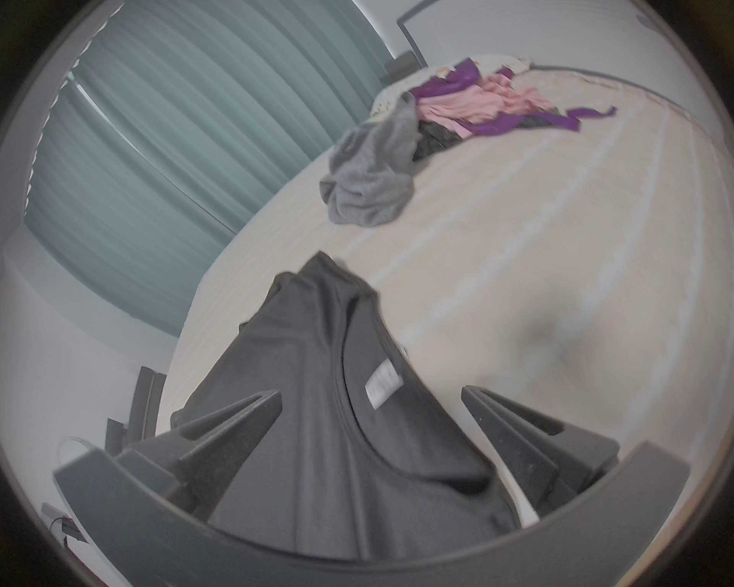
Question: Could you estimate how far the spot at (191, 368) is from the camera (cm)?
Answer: Looking through the camera, the spot at (191, 368) is about 43.0 cm away.

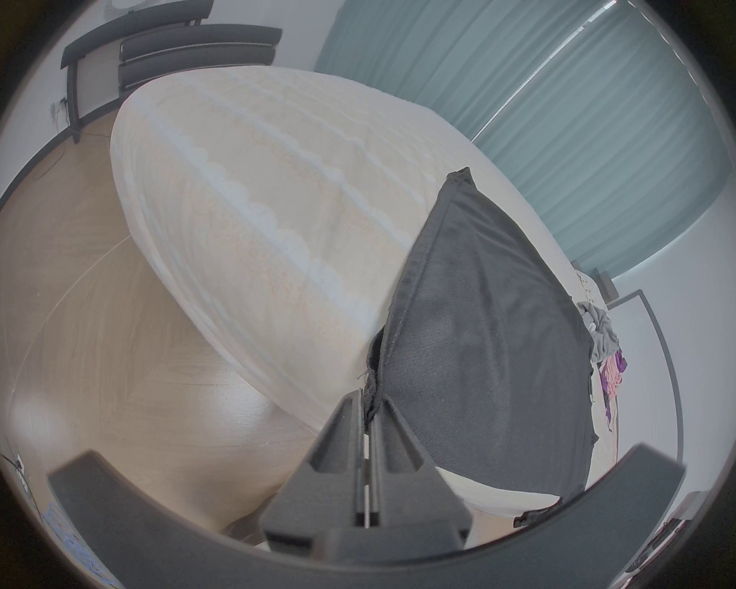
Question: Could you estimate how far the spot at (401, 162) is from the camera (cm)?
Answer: Looking through the camera, the spot at (401, 162) is about 22.5 cm away.

